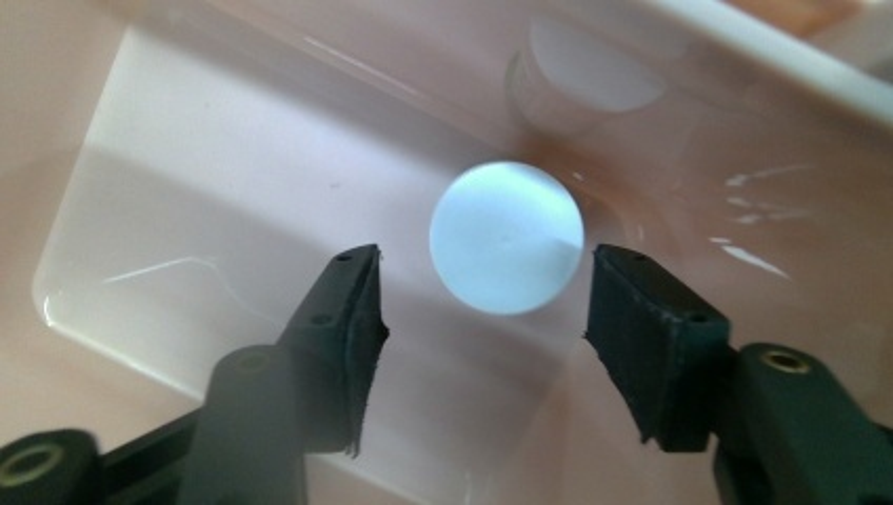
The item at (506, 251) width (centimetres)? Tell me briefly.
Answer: About 3.8cm across.
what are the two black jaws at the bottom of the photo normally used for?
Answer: gripping and picking things up
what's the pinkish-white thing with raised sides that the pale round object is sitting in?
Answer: it looks like a plastic bin or tub.
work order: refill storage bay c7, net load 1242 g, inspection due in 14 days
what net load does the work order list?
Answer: the net load listed is 1242 g.
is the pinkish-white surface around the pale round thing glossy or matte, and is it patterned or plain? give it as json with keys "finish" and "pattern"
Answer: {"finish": "glossy", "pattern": "plain"}
